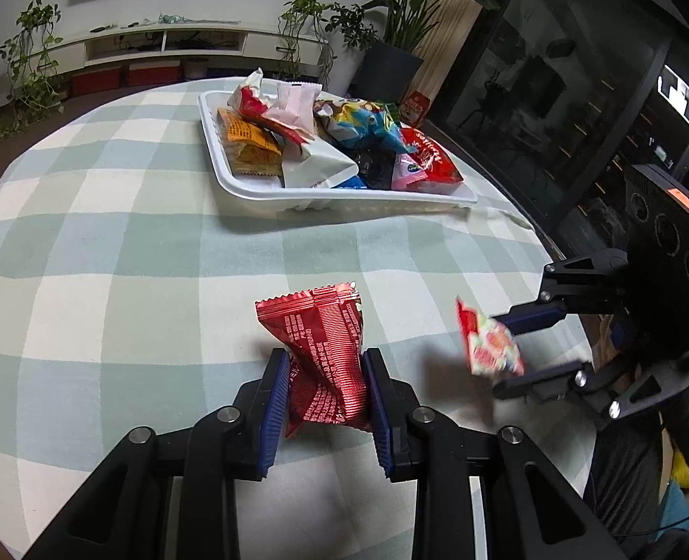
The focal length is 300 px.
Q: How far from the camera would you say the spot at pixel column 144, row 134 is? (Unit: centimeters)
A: The distance from the camera to the spot at pixel column 144, row 134 is 22.9cm.
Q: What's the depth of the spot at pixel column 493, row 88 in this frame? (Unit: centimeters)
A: The spot at pixel column 493, row 88 is at a depth of 215.0cm.
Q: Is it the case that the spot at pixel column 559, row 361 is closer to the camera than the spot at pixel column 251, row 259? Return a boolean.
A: false
